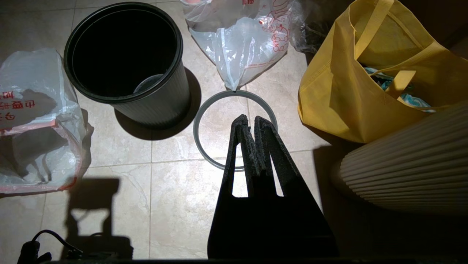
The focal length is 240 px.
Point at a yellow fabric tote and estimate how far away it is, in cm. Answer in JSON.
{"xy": [379, 37], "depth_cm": 49.3}
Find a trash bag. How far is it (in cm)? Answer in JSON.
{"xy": [238, 28], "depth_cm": 74.9}
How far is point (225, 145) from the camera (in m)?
0.70
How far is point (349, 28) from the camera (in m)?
0.43
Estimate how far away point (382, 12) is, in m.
0.45
